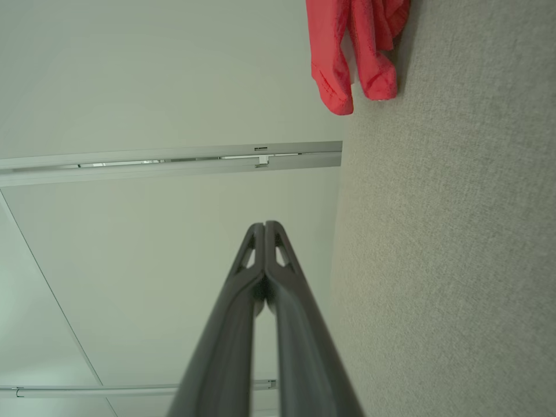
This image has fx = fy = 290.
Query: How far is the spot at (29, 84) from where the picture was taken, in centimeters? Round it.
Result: about 48 cm
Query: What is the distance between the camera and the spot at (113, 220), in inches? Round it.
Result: about 26 in
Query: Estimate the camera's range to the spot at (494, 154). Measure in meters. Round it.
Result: about 0.14 m
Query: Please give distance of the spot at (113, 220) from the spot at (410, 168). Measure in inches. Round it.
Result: about 26 in
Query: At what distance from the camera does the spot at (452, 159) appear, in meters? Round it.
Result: about 0.17 m
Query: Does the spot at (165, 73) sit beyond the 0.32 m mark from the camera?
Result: yep
